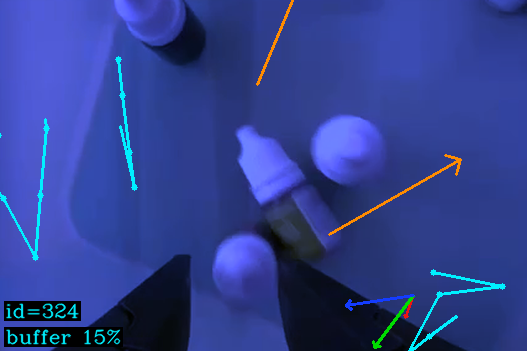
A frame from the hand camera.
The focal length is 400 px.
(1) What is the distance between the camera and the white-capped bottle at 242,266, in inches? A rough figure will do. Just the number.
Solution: 4
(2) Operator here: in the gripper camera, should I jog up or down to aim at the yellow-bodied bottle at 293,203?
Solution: up
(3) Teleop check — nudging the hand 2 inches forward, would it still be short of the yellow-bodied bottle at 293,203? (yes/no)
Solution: no
